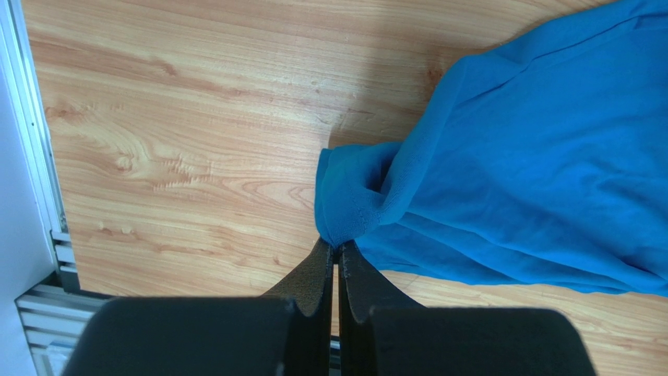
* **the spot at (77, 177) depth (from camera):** 0.32 meters
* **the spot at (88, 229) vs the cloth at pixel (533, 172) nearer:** the cloth at pixel (533, 172)
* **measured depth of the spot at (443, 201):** 0.28 meters
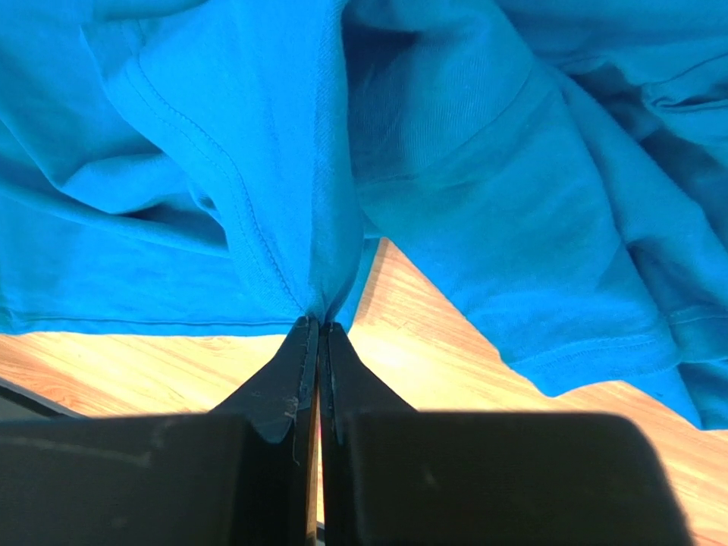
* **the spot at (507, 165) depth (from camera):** 0.17 meters
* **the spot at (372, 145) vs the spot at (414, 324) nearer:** the spot at (372, 145)
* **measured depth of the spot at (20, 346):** 0.35 meters
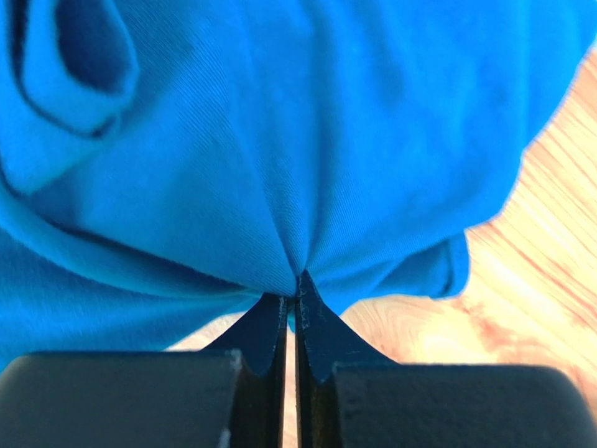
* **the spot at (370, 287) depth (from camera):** 0.16 meters
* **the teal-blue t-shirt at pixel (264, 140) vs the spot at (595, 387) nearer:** the teal-blue t-shirt at pixel (264, 140)
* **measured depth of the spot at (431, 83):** 0.15 meters
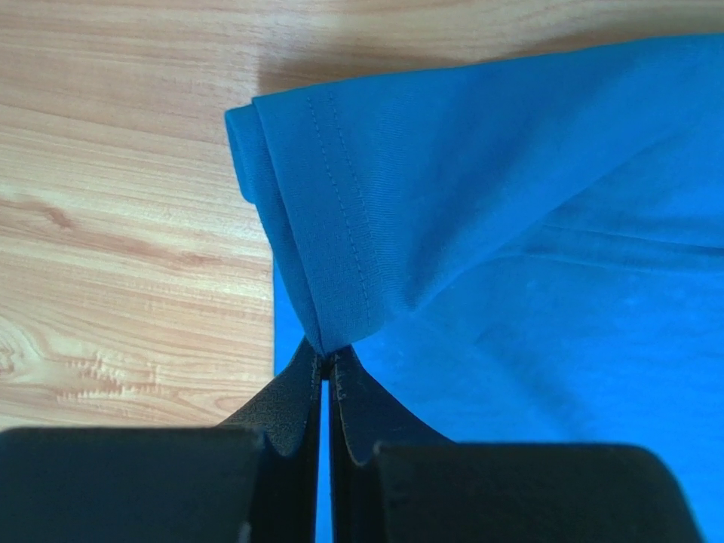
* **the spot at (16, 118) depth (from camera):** 0.17 meters
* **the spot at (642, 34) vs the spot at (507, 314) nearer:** the spot at (642, 34)
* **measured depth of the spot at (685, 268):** 0.19 meters
